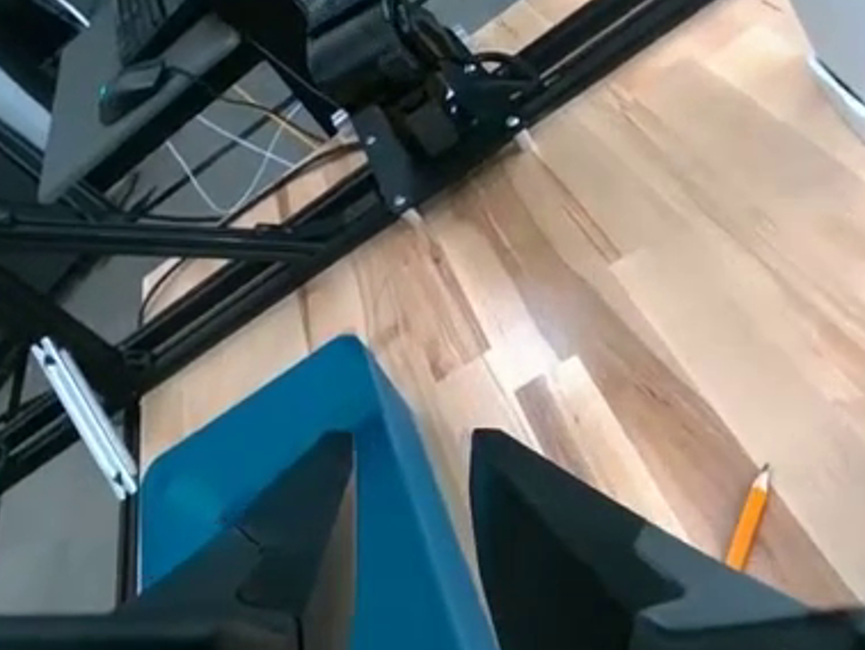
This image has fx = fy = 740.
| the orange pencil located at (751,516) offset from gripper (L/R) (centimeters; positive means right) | +17.3 |
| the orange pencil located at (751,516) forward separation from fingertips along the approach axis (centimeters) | 19.2 |
